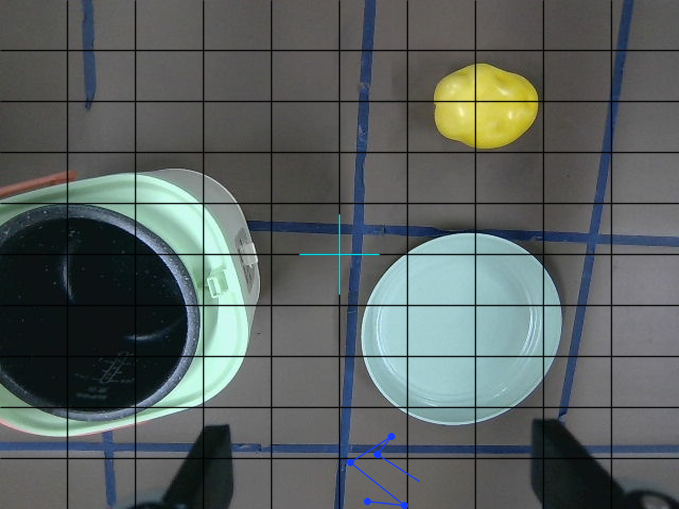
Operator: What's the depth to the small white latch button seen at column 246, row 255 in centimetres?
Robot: 36.6 cm
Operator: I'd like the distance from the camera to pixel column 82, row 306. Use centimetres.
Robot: 42.1 cm
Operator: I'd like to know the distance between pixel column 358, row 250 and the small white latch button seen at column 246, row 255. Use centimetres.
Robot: 14.5 cm
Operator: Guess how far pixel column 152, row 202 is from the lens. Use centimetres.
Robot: 28.4 cm
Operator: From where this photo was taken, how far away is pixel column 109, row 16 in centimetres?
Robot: 42.3 cm
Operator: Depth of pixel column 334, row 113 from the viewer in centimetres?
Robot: 45.3 cm
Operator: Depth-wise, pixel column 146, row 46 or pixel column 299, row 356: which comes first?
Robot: pixel column 146, row 46
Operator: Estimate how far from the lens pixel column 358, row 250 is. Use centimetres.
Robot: 48.3 cm
